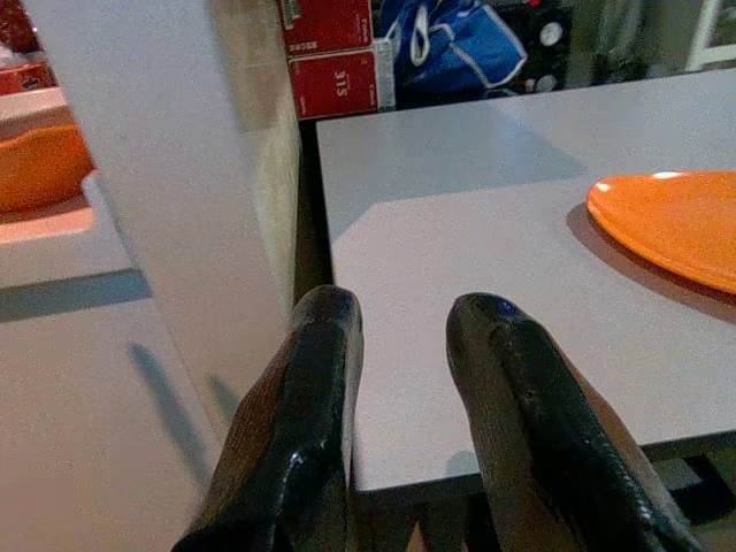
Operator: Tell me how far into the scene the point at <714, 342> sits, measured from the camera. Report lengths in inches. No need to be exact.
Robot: Approx. 10 in.
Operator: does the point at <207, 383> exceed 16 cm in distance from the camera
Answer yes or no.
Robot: Yes.
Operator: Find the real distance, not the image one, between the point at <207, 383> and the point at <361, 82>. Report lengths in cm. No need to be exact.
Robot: Approx. 62 cm.
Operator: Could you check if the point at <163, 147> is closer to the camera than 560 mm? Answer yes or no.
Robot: Yes.
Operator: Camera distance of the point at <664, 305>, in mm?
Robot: Approx. 290 mm.
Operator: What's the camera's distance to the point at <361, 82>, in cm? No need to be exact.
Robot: Approx. 82 cm.
